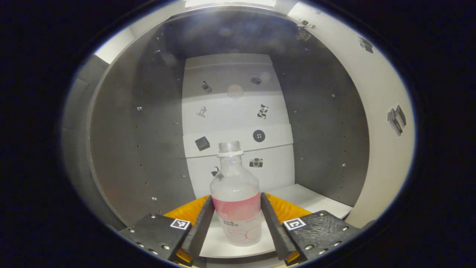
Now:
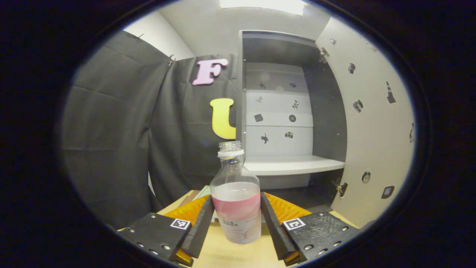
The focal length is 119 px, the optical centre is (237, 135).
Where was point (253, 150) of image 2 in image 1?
[205, 192]
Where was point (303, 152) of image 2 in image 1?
[280, 184]
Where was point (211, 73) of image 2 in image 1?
hidden
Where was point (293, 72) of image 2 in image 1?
[255, 62]
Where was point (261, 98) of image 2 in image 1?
[206, 110]
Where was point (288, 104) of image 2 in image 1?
[250, 113]
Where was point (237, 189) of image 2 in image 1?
moved
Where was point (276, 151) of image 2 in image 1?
hidden
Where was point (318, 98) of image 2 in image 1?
[301, 97]
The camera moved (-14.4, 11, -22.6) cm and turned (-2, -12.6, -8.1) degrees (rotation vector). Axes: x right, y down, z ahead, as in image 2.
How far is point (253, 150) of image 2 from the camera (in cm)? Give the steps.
Match in image 1: (205, 192)
Lens distortion: too large to triangulate
Estimated depth ≈ 61.7 cm
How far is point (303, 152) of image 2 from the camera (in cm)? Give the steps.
Match in image 1: (280, 184)
Lens distortion: too large to triangulate
Estimated depth ≈ 57.8 cm
